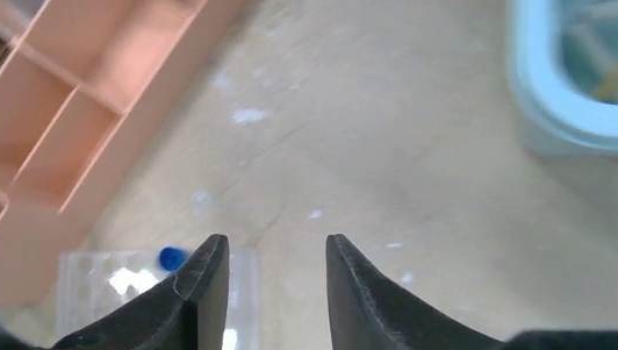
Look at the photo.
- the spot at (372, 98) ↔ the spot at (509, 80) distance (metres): 0.086
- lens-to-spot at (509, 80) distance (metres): 0.328
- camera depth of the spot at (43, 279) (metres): 0.359
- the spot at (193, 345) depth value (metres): 0.088
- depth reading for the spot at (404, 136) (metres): 0.336
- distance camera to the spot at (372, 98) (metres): 0.345
